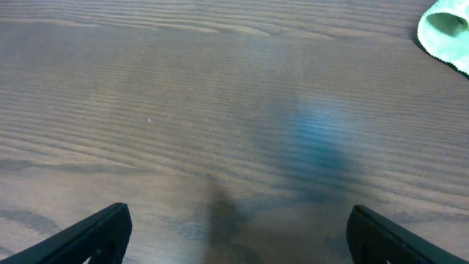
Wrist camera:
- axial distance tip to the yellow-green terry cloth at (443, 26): 20 centimetres
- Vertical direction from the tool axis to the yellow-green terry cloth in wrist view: up
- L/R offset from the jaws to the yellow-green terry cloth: right by 21 centimetres
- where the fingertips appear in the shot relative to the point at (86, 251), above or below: above
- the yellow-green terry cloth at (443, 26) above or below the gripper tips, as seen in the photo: above
